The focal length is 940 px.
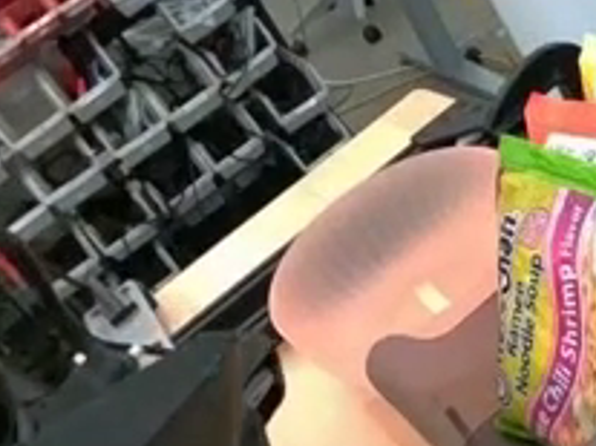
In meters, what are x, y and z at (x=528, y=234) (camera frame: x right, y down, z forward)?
(0.104, 0.005, 0.415)

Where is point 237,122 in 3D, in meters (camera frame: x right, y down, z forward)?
(-0.145, -0.248, 2.306)

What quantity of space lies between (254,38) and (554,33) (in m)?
0.722

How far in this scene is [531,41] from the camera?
225.0cm

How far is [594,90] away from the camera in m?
0.438

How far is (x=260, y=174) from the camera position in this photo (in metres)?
2.363

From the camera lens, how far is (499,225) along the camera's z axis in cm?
43.1

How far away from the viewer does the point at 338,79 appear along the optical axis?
3176 mm

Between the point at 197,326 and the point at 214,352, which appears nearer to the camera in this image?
the point at 214,352

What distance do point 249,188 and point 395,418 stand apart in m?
1.848

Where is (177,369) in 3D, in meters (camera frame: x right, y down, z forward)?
(-0.012, 0.014, 0.093)

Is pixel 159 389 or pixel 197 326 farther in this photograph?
pixel 197 326

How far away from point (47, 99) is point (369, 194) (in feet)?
5.536

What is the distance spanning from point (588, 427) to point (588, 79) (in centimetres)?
16.6

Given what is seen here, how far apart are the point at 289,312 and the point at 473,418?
0.443ft

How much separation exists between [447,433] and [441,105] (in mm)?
382

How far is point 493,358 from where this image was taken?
18.82 inches

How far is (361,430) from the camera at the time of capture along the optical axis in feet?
1.775

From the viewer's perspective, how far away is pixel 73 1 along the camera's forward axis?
6.905ft

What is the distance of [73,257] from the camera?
2.279 m
